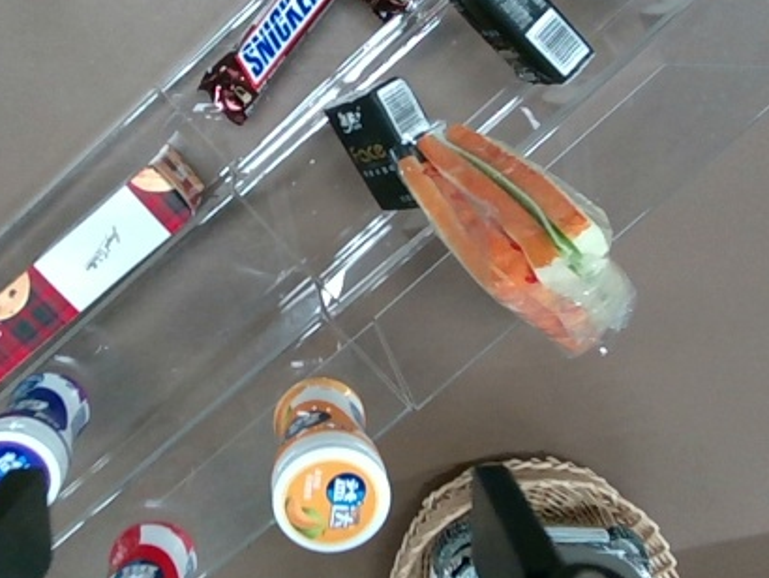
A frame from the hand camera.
Turned a quarter turn counterclockwise, would the sandwich near (520, 243) sit above the orange cup near (334, 479) in the picture?
yes
From the camera's view, if a tape measure were pulled out from the sandwich near (520, 243) to reach the gripper, which way would it extend, right or left?
left
Pulling a blind down over this picture from the top, which disappears first: the orange cup near (334, 479) or the sandwich near (520, 243)?
the sandwich
